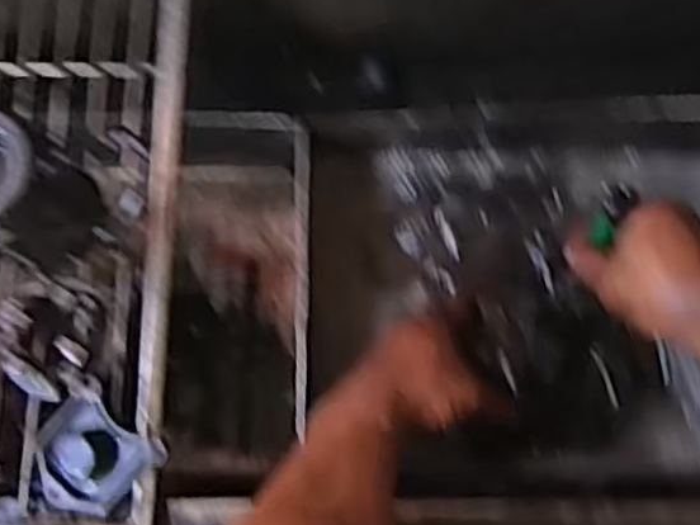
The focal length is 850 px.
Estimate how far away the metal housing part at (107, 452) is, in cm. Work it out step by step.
Opposite edges: (41, 427), (130, 495)
Real size ≈ 6.7 cm
Size in the image = √((130 - 41)² + (495 - 427)²) = 112 px
Distance = focal length · real size / size in the image = 850 · 6.7 / 112 = 50.8 cm
